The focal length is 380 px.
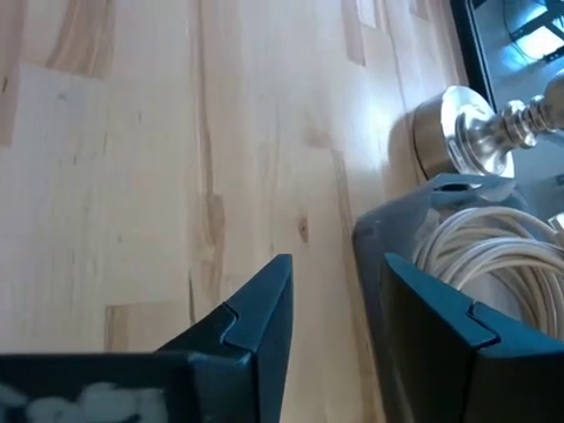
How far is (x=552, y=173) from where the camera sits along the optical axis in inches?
100.35

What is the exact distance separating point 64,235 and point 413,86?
1.173 feet

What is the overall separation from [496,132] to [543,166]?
2.683 m

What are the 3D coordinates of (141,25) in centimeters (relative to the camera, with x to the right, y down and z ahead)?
(-9.0, -12.1, 25.2)

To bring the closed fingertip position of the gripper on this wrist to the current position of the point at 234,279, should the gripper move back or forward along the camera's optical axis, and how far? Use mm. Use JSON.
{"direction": "forward", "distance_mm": 134}

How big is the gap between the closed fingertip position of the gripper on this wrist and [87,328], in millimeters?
148

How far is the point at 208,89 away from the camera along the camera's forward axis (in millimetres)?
267

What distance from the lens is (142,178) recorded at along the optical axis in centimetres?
22.8

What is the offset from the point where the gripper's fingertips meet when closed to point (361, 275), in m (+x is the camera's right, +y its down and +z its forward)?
(0.044, 0.031, 0.185)

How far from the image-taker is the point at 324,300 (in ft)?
0.898

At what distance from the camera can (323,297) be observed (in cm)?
27.4

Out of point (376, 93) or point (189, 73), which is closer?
point (189, 73)

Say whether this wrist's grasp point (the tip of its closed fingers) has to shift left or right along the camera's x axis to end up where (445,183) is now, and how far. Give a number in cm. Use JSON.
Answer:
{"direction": "right", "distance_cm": 9.8}

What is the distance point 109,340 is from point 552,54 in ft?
12.983

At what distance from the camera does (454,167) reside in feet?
1.149

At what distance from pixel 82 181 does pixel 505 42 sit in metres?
3.389

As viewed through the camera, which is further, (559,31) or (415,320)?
(559,31)

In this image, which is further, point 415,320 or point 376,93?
point 376,93

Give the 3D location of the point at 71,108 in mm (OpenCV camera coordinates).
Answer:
(-115, -56, 217)

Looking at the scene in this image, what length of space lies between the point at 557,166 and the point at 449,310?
3.246m

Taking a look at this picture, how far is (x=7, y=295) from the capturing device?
182 millimetres

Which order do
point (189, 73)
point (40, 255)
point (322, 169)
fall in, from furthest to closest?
point (322, 169), point (189, 73), point (40, 255)

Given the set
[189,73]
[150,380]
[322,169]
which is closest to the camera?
[150,380]

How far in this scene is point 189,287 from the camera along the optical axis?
8.90 inches

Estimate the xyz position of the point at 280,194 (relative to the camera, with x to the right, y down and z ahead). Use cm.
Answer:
(-0.1, -1.2, 27.7)

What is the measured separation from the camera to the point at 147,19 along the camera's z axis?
0.838 ft

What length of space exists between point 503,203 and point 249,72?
25.1 centimetres
